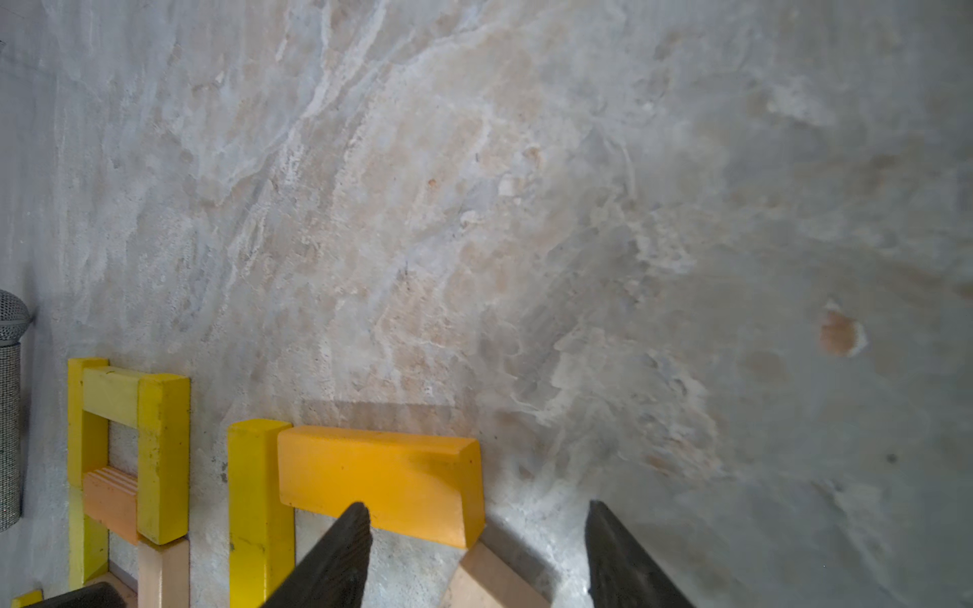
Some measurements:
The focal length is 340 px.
Does reaching the orange bar at x=109, y=486 mean moving the hand left or right?

Left for the orange bar at x=109, y=486.

Identify whether the yellow block at x=413, y=478 is left or right of the gripper in the image.

Should be left.

To get my fingers lined up with the yellow bar at x=163, y=389, which way and how far do I move sideways?

I'd say 18 cm left.

If the hand keeps moving straight where it points, how far until the fingertips are level with the orange bar at x=109, y=486?

10 cm forward.

